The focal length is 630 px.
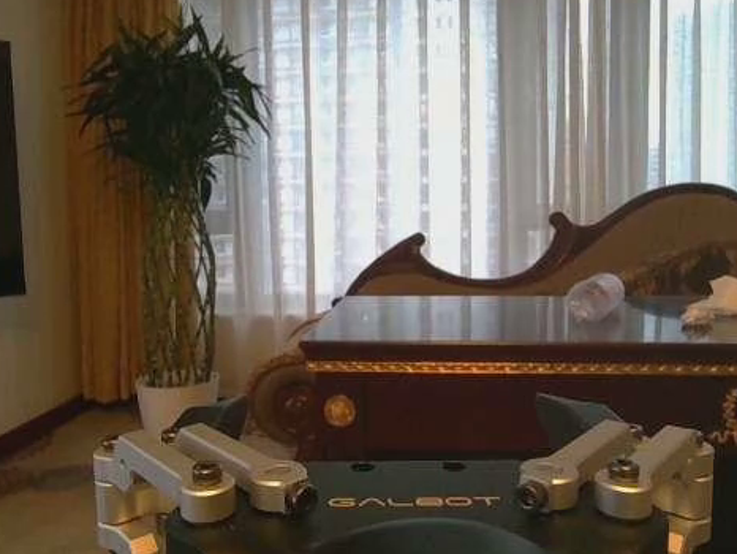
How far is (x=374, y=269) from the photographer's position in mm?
2517

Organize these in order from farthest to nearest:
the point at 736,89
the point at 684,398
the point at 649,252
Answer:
the point at 736,89 > the point at 649,252 > the point at 684,398

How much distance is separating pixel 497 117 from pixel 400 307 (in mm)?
2146

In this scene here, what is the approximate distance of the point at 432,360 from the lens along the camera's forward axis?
2.786 ft

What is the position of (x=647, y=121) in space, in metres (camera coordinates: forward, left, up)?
(3.001, -1.350, 0.755)

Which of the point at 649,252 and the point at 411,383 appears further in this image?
the point at 649,252

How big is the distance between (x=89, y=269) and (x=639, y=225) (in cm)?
251.7

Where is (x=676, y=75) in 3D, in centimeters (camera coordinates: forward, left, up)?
(296.7, -147.5, 96.9)

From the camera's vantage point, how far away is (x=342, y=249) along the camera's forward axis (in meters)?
3.131

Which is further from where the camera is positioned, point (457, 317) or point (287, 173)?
point (287, 173)

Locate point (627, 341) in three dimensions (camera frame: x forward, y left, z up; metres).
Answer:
(0.824, -0.340, -0.084)

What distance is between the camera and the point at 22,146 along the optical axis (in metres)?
2.693

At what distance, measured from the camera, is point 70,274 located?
10.071 ft

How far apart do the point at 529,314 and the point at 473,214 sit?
6.802 ft

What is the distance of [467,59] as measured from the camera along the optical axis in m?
3.000

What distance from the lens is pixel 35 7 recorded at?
9.046 feet

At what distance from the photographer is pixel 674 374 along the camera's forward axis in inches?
32.25

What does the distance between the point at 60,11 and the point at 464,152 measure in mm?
2066

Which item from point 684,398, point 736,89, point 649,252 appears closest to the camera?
point 684,398

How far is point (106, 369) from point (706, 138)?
3.147 metres

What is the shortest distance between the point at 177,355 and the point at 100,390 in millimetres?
976

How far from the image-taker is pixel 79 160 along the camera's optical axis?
3.016 metres

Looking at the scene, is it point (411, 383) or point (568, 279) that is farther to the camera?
point (568, 279)
